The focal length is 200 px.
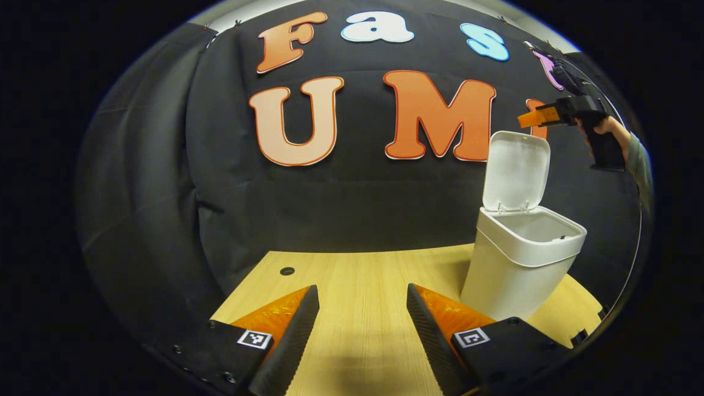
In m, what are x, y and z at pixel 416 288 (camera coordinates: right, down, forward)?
(0.048, 0.077, 0.126)

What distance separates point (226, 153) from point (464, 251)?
0.906m

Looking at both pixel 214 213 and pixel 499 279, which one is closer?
pixel 499 279

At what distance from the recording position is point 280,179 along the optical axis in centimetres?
58.4

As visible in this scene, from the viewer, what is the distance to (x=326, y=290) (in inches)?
19.39

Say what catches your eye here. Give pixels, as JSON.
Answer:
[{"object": "grey-green sleeve", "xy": [639, 165]}]

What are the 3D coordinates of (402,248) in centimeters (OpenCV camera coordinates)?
(18.1, 20.4, 65.6)

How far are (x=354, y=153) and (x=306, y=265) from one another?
0.446m

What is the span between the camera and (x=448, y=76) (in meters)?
0.420

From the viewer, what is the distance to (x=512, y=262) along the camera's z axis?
0.685 feet

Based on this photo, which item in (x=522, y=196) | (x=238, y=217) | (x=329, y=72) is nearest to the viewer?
(x=522, y=196)

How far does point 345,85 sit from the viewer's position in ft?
1.520

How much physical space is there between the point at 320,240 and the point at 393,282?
302 millimetres

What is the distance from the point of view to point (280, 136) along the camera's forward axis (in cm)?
52.9

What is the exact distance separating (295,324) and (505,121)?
736mm

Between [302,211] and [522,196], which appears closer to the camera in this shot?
[522,196]

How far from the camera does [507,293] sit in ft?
0.685

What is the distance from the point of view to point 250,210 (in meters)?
0.613
